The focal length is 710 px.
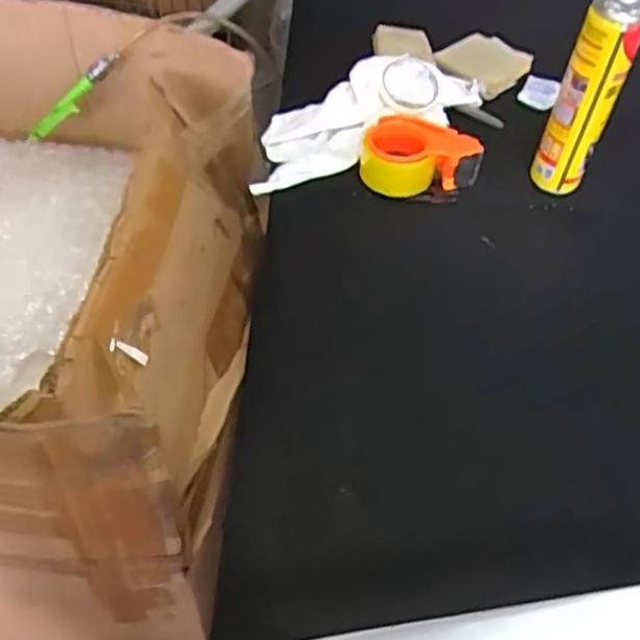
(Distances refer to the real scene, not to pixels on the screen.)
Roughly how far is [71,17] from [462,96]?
550 mm

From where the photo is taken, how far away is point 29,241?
0.94 meters

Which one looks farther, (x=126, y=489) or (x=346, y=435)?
(x=346, y=435)

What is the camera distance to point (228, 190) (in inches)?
42.70

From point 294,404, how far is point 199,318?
0.17m

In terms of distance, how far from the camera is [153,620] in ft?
2.95

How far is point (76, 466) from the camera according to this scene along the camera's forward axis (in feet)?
2.05

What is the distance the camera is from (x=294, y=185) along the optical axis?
942 mm

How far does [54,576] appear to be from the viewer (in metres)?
0.78

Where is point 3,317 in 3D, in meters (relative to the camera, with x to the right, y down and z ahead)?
(-0.407, -0.003, 0.907)

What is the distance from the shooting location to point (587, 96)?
833 mm

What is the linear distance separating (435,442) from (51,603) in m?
0.50

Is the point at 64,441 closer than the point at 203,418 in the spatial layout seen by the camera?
Yes

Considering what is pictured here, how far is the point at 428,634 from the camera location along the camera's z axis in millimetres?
234

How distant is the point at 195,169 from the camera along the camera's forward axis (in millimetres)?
981

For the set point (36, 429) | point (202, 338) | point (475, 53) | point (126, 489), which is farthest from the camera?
point (475, 53)

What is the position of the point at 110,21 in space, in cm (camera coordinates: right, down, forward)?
(-28.5, -40.7, 96.7)

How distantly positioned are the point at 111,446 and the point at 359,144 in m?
0.55

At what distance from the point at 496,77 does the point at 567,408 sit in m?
0.53

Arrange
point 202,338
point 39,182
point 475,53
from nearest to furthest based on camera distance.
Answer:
point 202,338 < point 39,182 < point 475,53

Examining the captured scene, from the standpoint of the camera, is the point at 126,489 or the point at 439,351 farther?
the point at 439,351

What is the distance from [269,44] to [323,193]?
147.4 centimetres

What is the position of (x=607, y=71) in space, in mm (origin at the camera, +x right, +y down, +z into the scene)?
(327, -283, 809)
